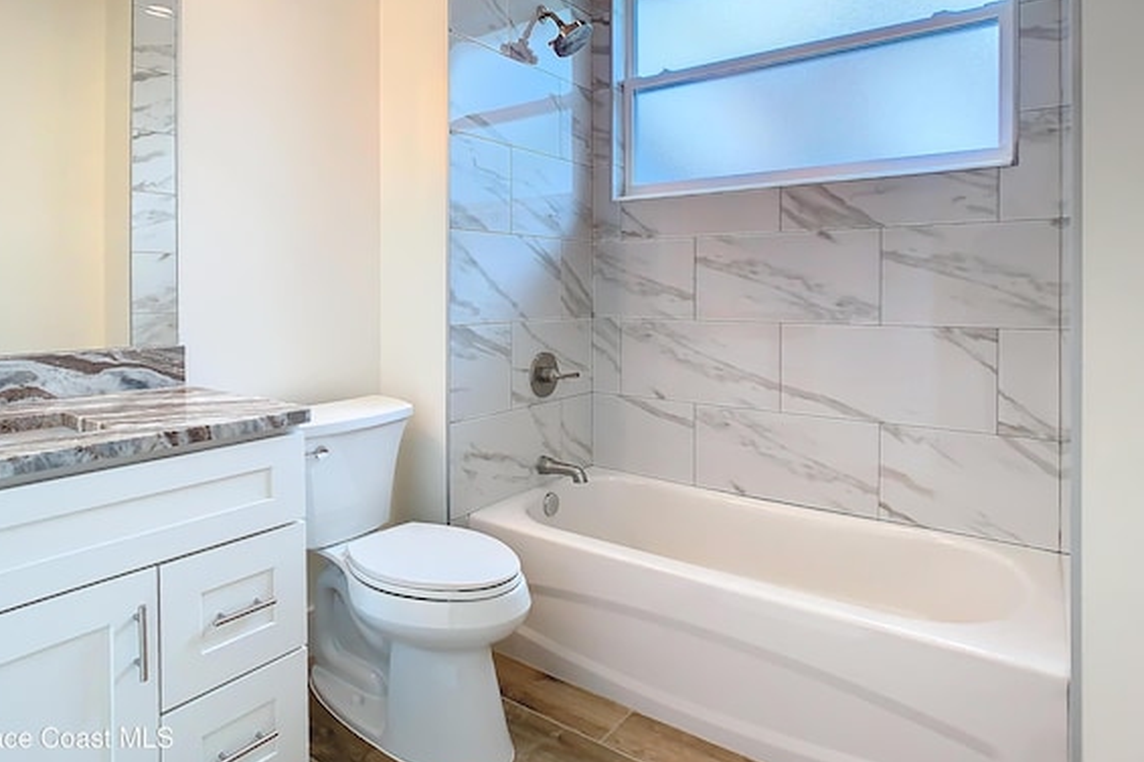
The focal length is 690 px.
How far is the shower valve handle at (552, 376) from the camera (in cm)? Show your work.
Edges: (539, 352), (577, 378)
True size ≈ 16.8 cm
Apparent size = √((577 - 539)² + (378 - 352)²) = 46 px
Distance = focal length · true size / apparent size = 690 · 16.8 / 46 = 252.0 cm
